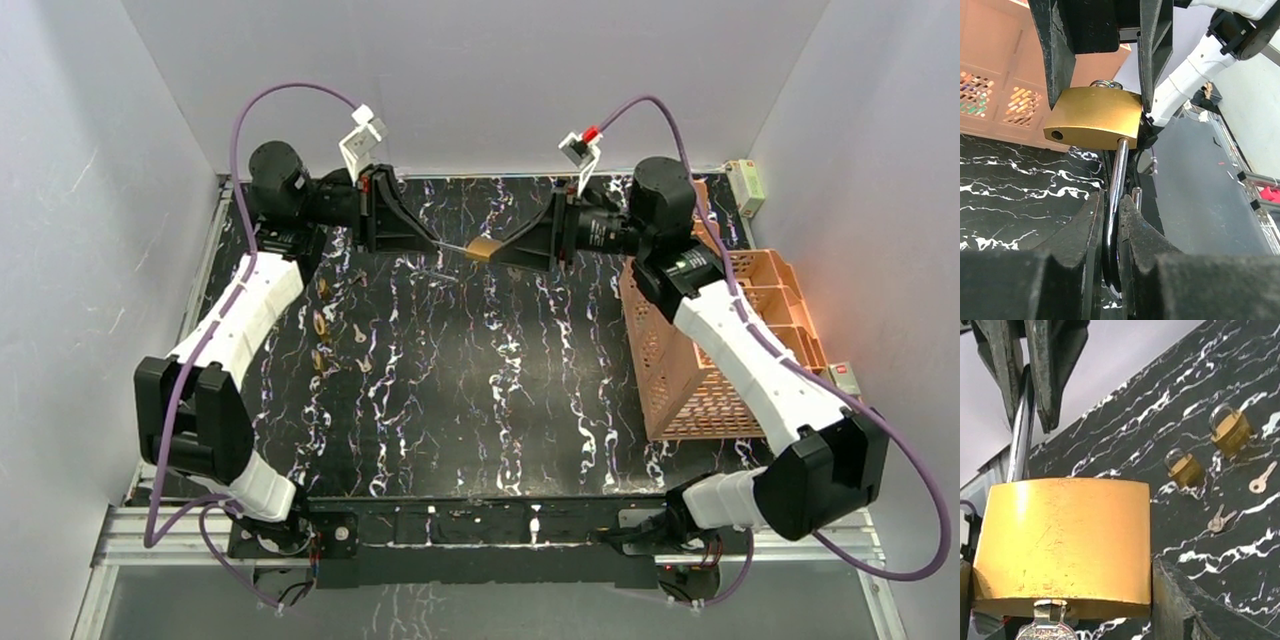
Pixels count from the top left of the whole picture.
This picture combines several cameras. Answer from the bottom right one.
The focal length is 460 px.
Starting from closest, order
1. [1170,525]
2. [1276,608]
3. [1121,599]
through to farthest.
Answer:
[1121,599]
[1276,608]
[1170,525]

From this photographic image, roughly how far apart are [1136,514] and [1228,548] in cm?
39.5

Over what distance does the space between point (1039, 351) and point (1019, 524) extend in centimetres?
8.4

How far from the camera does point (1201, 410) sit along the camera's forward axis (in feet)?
2.145

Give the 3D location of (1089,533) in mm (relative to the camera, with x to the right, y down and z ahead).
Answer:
(-9, 16, 135)

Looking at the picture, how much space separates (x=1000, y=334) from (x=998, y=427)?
0.666 meters

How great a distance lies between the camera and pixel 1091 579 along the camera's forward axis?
130mm

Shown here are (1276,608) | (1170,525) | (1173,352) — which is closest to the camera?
(1276,608)

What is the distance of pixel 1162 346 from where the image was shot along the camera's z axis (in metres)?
0.777

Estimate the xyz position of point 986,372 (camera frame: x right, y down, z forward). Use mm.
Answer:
(-219, -174, 753)

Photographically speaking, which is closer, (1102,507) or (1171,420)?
(1102,507)

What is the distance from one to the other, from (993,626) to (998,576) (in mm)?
546

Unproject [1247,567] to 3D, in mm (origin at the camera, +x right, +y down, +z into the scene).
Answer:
(134, 93, 494)

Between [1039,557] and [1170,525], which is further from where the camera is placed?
[1170,525]

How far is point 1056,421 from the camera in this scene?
20.3 cm

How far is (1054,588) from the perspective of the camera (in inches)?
5.05

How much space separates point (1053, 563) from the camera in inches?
5.14

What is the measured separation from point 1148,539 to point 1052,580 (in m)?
0.034

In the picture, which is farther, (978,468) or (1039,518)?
(978,468)

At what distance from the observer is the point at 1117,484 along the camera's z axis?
148 millimetres

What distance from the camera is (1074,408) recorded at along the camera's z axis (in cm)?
82.3

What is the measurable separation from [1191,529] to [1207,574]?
64 millimetres

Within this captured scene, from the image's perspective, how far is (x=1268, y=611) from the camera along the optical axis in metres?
0.457
